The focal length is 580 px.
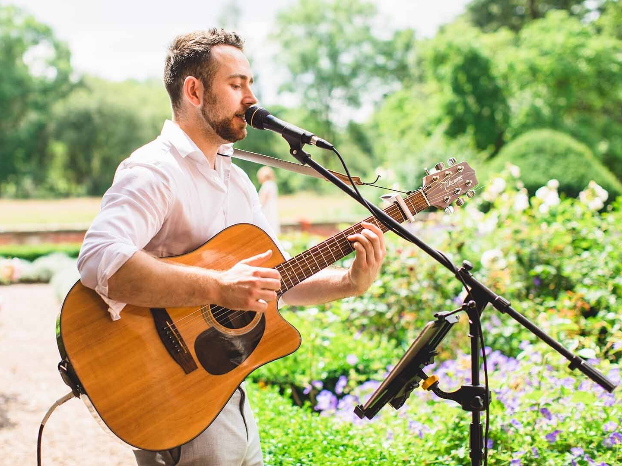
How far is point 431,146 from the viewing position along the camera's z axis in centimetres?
1652

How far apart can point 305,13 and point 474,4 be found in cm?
1738

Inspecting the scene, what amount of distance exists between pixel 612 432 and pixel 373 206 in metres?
1.71

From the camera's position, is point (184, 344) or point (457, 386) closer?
point (184, 344)

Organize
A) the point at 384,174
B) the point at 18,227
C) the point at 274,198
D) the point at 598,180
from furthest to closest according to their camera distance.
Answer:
the point at 18,227, the point at 598,180, the point at 274,198, the point at 384,174

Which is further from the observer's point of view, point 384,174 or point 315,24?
point 315,24

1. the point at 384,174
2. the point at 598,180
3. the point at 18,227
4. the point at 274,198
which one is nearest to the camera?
the point at 384,174

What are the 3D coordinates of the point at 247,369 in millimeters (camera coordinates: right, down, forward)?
(-231, 499, 2134)

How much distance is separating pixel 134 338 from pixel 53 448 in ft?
9.57

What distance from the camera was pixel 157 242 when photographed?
213 centimetres

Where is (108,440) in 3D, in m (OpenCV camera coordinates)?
(-1.55, 1.59, 4.46)

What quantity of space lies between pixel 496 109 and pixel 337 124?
87.6 ft

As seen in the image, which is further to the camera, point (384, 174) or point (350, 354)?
point (384, 174)

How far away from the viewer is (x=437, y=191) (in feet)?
7.89

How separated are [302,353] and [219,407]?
2.60 m

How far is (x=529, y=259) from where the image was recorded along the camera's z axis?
5235mm

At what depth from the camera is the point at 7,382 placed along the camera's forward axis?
5883mm

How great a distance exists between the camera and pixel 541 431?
2.90 metres

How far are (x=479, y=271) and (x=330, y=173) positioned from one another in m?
3.61

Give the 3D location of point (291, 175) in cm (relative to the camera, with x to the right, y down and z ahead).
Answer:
(-138, -410, 4189)

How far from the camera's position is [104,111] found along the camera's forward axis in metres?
37.3

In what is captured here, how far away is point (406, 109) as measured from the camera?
2697cm

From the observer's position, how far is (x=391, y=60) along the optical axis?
4534cm
